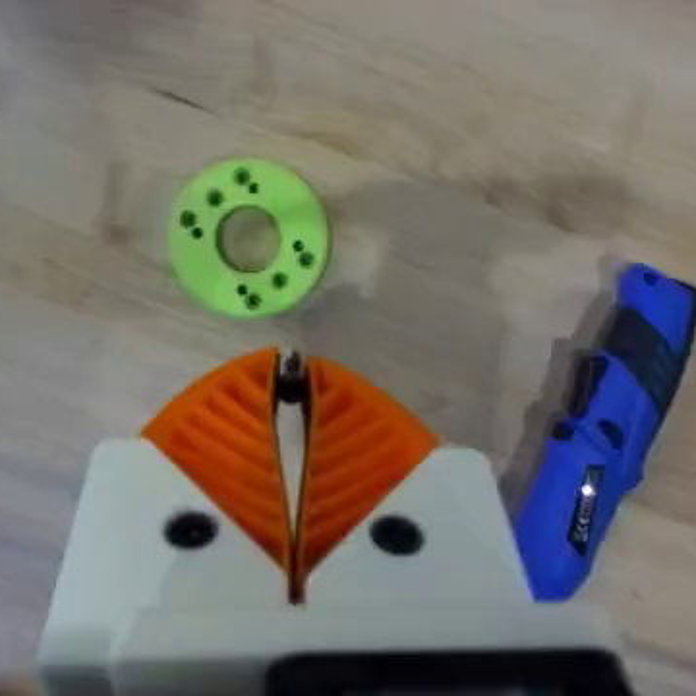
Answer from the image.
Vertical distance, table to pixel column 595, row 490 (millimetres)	41
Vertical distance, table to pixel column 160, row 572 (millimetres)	323
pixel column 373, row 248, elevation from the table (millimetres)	0
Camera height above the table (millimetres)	417
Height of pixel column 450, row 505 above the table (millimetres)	311
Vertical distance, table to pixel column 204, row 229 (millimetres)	22
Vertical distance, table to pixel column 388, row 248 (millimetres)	0
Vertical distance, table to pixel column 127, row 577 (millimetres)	324
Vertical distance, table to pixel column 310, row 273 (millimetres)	21
